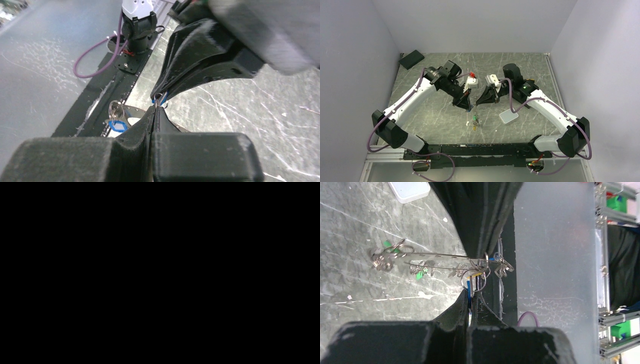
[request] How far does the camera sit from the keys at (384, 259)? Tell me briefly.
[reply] About 0.320 m from the camera.
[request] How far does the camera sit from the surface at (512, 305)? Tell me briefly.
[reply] About 0.445 m from the camera.
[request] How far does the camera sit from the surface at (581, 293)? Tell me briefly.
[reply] About 0.575 m from the camera.
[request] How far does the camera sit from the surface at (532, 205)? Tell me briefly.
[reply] About 0.485 m from the camera.
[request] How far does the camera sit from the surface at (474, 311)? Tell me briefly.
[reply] About 0.093 m from the camera.
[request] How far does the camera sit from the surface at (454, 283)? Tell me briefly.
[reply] About 0.382 m from the camera.
